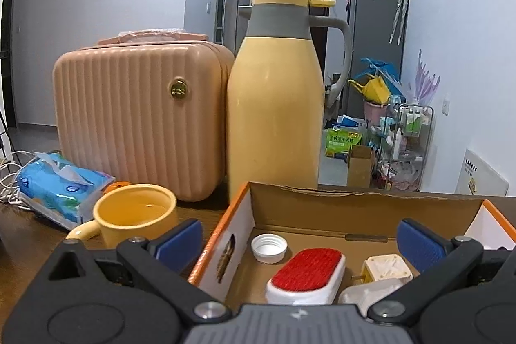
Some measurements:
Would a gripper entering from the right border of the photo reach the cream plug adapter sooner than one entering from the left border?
yes
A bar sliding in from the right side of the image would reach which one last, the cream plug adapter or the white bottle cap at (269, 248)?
the white bottle cap
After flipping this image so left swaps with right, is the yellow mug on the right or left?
right
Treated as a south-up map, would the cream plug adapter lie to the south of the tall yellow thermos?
no
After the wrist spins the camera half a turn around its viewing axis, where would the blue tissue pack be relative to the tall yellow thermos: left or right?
right
